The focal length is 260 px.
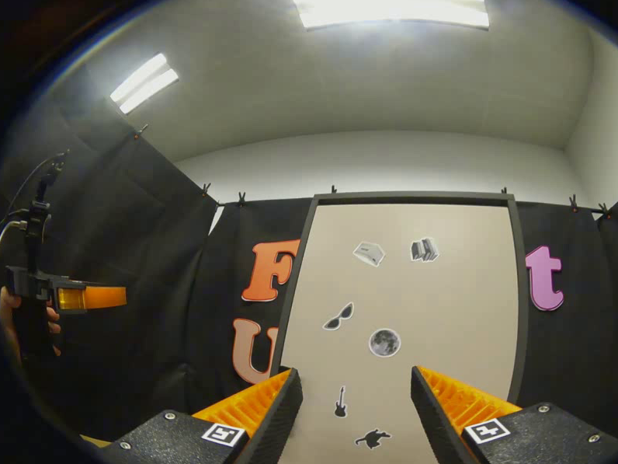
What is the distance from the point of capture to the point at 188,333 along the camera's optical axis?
0.984 metres

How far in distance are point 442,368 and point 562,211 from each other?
104.2cm

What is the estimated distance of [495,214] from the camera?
349 millimetres

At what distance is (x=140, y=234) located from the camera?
102.2 cm

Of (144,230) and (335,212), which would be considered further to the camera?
(144,230)

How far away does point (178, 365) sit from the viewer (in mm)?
841

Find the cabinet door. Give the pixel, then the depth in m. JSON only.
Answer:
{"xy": [406, 343], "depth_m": 0.296}

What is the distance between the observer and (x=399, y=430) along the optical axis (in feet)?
0.737

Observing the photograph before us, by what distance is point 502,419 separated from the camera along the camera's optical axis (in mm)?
43

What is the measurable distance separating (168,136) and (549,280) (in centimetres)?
349.1

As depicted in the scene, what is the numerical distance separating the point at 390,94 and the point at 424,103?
291 millimetres

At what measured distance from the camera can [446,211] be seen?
0.393 m

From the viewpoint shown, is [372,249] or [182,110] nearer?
[372,249]

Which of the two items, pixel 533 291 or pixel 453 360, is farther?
pixel 533 291

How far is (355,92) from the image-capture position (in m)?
1.744

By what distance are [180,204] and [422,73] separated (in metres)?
1.907

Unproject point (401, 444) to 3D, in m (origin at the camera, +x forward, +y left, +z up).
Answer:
(0.209, -0.112, -0.338)

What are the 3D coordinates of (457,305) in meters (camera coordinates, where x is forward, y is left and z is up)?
(0.296, -0.211, -0.117)
